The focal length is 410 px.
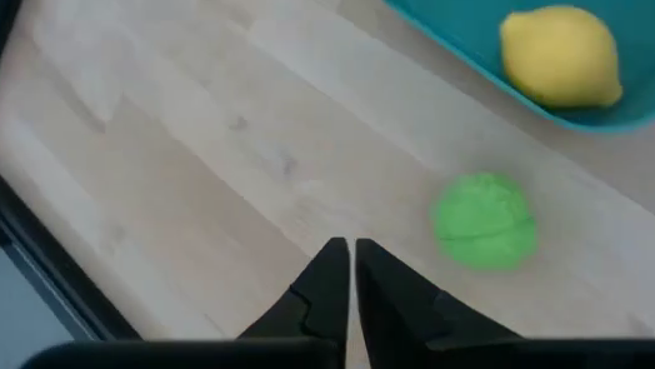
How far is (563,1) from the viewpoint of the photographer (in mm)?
210

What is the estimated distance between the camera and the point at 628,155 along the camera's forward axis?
0.205 metres

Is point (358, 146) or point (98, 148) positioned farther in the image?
point (98, 148)

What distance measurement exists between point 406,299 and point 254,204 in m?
0.223

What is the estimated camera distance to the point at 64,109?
0.348 meters

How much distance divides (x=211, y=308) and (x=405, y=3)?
0.247 metres

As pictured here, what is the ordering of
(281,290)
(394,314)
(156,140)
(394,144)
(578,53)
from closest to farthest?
(394,314) < (578,53) < (394,144) < (281,290) < (156,140)

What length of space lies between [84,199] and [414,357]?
361 millimetres

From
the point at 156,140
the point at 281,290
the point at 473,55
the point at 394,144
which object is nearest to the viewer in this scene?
the point at 473,55

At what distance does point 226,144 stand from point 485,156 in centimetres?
17.3

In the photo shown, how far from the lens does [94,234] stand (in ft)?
1.121

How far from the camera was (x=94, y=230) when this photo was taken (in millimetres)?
342

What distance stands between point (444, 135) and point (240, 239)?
0.512ft

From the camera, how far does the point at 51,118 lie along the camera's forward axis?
35.4cm

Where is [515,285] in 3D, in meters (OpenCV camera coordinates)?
(0.105, 0.057, 0.227)

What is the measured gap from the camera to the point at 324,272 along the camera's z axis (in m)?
0.084

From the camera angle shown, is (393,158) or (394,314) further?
(393,158)

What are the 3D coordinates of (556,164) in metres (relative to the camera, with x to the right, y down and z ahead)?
(0.122, -0.011, 0.217)

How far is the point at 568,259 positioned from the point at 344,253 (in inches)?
6.90

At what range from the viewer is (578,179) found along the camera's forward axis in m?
0.214

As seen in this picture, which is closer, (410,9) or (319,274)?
(319,274)

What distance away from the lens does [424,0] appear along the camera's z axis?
0.233 metres

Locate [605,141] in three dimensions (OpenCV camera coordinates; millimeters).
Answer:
(142, -22, 209)
